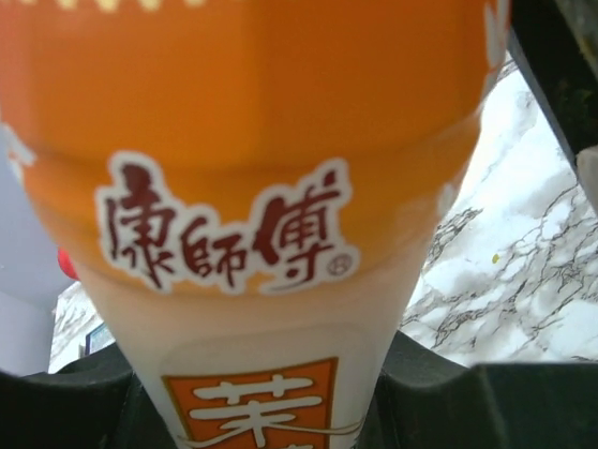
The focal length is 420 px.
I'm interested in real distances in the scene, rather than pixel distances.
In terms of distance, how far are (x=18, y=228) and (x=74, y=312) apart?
14.2cm

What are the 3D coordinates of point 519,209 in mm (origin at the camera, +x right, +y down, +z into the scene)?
(174, -12, 332)

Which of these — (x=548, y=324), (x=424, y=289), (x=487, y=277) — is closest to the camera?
(x=548, y=324)

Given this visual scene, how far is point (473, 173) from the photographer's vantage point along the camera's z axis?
0.374 meters

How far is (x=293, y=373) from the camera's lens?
59mm

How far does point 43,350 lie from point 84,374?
0.679 metres

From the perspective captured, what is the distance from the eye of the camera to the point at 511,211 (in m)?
0.334

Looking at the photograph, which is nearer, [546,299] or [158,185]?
[158,185]

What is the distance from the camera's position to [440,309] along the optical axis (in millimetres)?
320

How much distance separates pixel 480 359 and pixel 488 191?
144 millimetres

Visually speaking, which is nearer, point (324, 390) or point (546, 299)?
point (324, 390)

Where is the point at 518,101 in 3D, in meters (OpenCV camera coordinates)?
(0.204, -0.114, 0.392)

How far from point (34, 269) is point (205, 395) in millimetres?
692

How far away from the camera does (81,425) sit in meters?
0.050

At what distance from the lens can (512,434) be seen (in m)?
0.030

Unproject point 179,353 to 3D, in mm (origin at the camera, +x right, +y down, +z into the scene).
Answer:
(-16, 17, 56)

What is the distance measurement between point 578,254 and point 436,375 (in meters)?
0.282

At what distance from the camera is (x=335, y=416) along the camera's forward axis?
0.230 ft

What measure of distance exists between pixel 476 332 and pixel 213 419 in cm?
27.4

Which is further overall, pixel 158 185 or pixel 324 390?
pixel 324 390

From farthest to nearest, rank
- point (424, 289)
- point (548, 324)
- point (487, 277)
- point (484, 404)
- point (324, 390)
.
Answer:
1. point (424, 289)
2. point (487, 277)
3. point (548, 324)
4. point (324, 390)
5. point (484, 404)

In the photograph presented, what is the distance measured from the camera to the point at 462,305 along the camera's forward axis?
12.32 inches

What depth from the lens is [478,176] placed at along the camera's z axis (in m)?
0.369
